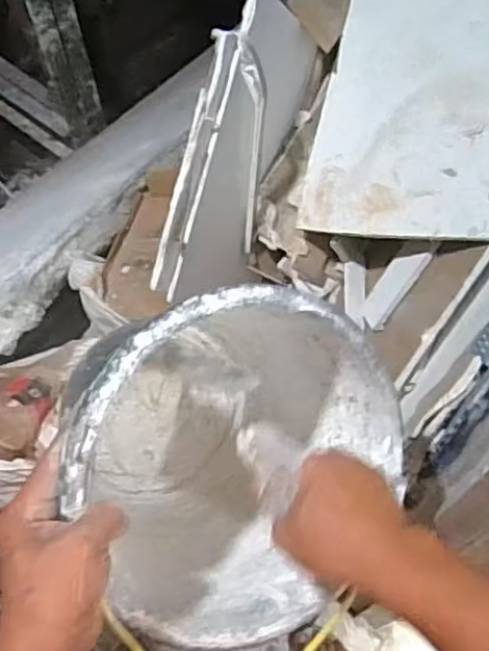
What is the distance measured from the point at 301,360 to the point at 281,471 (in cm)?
13.6

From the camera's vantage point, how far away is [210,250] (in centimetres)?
99.5

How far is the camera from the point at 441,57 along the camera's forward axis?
87.2cm

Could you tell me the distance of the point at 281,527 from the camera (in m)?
0.488

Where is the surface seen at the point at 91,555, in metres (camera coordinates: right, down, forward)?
(-0.089, 0.134, 0.415)

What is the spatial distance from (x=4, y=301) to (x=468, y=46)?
0.805 m

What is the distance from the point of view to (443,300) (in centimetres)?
84.5

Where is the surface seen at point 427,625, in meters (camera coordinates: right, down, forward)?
(0.111, 0.180, 0.413)

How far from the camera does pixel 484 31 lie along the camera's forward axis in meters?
0.833

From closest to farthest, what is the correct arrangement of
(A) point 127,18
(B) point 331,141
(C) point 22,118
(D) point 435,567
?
(D) point 435,567, (B) point 331,141, (C) point 22,118, (A) point 127,18

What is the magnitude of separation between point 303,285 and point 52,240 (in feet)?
1.463

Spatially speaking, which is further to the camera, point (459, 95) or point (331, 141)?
point (331, 141)

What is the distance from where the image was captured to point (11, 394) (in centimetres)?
105.1

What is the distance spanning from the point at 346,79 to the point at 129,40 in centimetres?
197.6

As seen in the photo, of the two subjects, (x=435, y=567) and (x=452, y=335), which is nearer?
(x=435, y=567)

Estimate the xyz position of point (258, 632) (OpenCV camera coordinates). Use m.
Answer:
(0.011, 0.227, 0.518)

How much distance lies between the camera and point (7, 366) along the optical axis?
105.3 cm

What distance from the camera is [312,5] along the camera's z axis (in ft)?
3.389

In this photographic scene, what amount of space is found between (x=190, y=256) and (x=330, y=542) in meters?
0.596

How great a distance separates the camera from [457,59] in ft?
2.802

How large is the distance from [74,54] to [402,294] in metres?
1.205

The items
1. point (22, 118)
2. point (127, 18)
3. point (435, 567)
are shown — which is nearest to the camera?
point (435, 567)

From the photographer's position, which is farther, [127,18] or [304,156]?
[127,18]
